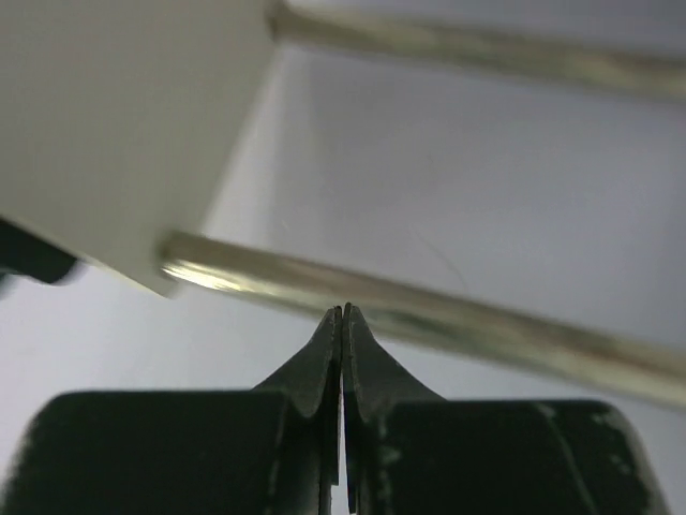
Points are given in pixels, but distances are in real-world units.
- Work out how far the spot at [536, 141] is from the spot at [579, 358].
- About 15.1 cm.
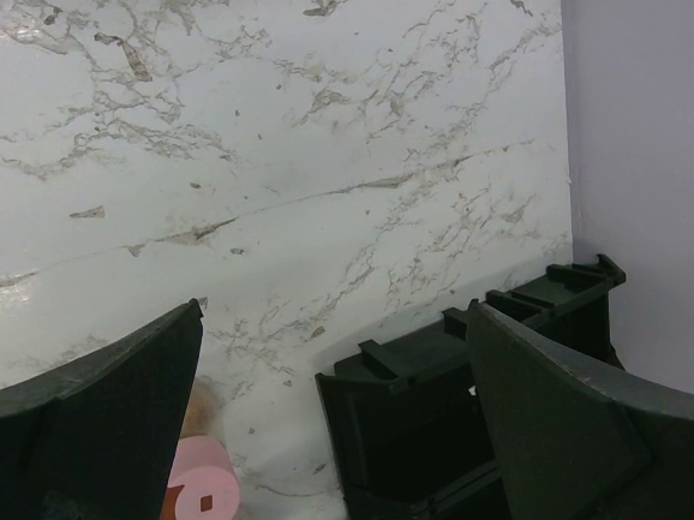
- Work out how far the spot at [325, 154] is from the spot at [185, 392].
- About 26.6 cm.
